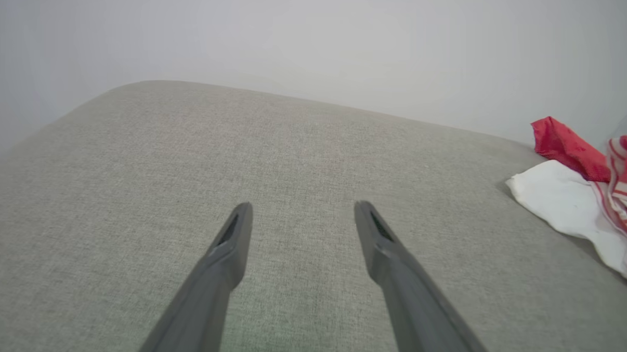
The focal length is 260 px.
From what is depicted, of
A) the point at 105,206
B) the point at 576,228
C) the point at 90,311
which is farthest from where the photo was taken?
the point at 576,228

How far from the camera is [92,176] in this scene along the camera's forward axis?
214mm

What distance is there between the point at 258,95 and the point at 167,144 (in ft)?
0.576

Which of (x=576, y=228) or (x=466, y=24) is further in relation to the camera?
(x=466, y=24)

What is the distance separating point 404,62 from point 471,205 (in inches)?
13.97

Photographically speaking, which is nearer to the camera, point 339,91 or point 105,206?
point 105,206

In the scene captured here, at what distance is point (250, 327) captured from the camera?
0.146 metres

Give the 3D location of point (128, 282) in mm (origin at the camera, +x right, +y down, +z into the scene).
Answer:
(-114, 66, 153)

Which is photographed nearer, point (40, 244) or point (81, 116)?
point (40, 244)

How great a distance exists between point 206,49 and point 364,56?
0.311 metres

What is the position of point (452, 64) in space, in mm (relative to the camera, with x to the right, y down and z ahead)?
(271, -218, 498)

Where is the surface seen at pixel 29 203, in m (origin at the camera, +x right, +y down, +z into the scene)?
(-0.224, 0.022, 0.186)

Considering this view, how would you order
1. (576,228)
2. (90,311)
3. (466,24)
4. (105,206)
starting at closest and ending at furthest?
1. (90,311)
2. (105,206)
3. (576,228)
4. (466,24)

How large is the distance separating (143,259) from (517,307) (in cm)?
25.5

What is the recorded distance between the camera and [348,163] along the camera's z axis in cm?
27.1

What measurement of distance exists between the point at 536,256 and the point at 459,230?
0.209 ft

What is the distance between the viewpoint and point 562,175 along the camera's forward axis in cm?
30.3

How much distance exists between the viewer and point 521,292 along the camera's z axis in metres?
0.185

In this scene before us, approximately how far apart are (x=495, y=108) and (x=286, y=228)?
1.880 feet

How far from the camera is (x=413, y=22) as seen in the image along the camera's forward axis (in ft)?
1.490

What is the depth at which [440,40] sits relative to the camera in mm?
472

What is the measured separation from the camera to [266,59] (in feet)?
1.640

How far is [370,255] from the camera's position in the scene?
0.275 ft
